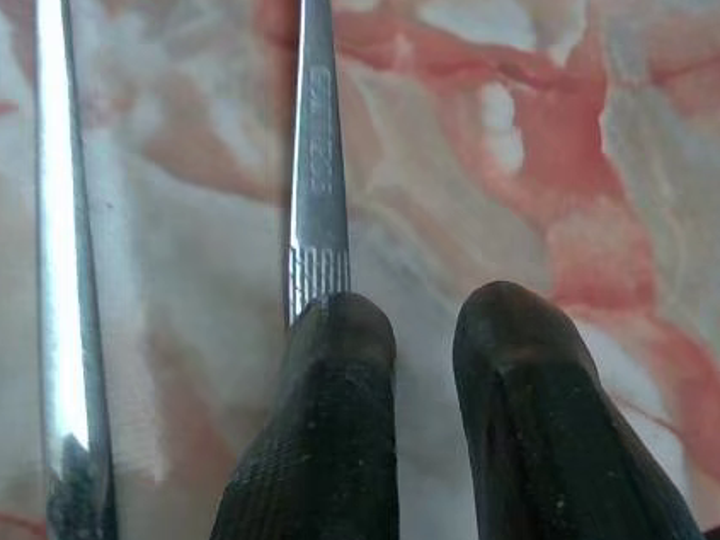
**Question:** distance camera point x=46, y=164
Tell me briefly.
**Answer:** Roughly 11.7 cm.

**Question:** Checking: how far is point x=603, y=213 from my camera right now? Tell me briefly.
**Answer:** Depth: 16.7 cm.

**Question:** How far into the scene is point x=104, y=285, counting from the camera? Tell me briefly.
**Answer:** Depth: 11.5 cm.

